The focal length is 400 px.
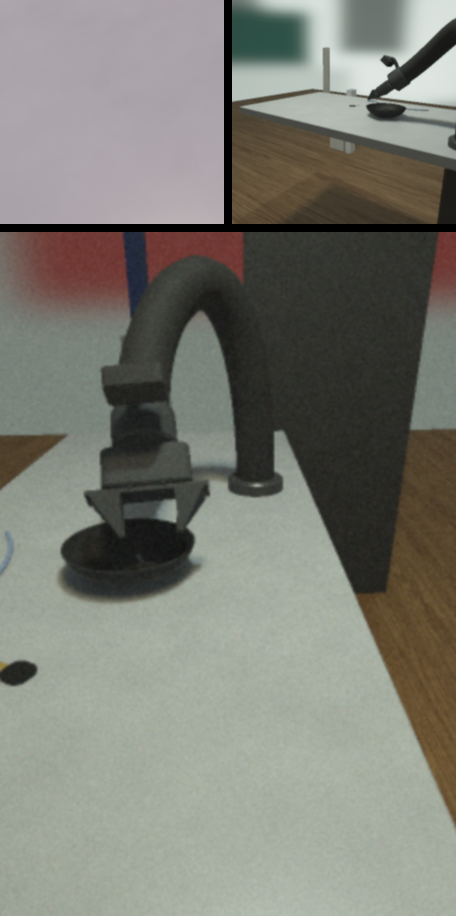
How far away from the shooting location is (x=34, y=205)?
225 mm

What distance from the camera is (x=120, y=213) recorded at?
8.23 inches

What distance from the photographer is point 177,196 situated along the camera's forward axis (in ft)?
0.678

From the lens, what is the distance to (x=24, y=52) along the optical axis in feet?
1.008
